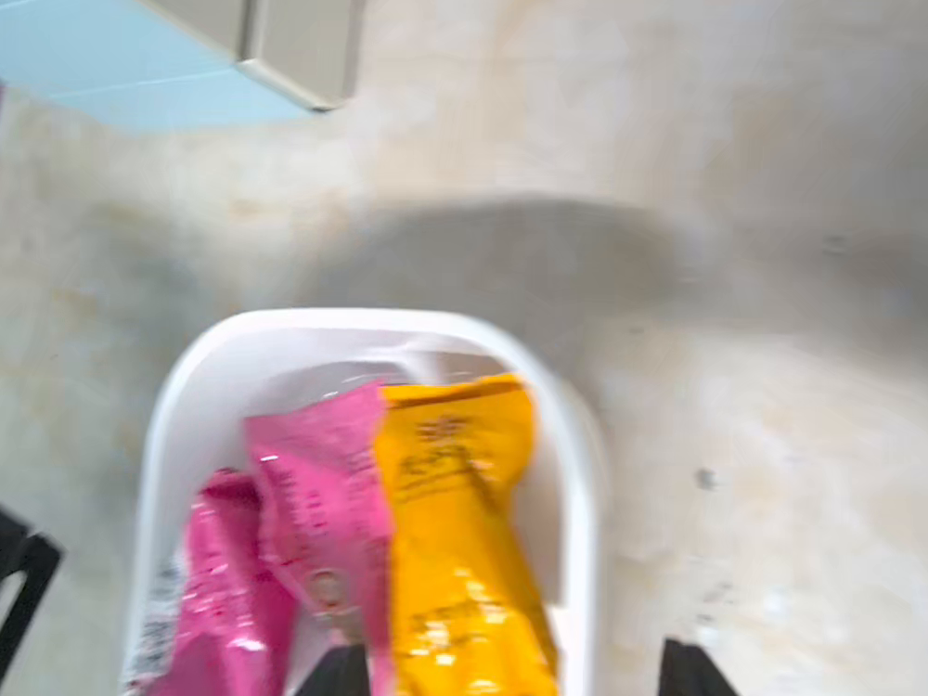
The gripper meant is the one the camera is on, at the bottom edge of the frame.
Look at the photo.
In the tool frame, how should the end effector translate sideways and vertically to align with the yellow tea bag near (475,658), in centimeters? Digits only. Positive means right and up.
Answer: [-0.1, -6.6]
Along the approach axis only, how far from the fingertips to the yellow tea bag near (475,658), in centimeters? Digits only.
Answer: 5.5
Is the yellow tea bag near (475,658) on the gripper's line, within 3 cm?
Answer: No
